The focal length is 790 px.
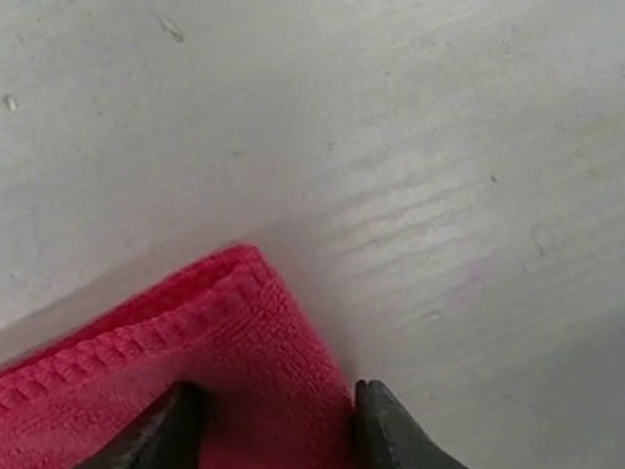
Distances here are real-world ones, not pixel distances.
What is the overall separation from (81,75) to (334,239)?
53mm

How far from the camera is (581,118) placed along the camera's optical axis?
14.8 centimetres

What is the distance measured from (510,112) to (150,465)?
9.0 centimetres

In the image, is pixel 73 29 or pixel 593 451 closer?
pixel 73 29

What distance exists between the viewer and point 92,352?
143mm

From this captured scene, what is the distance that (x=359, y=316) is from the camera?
15.4 centimetres

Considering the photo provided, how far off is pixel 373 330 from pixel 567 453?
5.5cm

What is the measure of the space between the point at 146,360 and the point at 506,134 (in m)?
0.08

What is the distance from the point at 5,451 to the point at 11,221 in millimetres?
43

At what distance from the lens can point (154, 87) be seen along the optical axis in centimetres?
13.7

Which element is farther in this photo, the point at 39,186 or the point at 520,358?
the point at 520,358

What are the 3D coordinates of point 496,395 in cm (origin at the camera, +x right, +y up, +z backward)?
(3.9, -3.4, -16.4)

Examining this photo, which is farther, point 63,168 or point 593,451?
point 593,451

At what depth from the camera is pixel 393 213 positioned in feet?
0.49

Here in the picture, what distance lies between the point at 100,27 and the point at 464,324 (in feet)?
0.29

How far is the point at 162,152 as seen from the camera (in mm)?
140

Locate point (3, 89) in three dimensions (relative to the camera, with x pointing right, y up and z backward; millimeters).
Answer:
(-52, 24, -134)

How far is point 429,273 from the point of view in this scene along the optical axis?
0.504 feet

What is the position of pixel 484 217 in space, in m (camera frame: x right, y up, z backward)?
(0.033, 0.003, -0.152)

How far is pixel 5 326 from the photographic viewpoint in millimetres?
146

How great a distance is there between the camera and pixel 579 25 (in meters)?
0.14
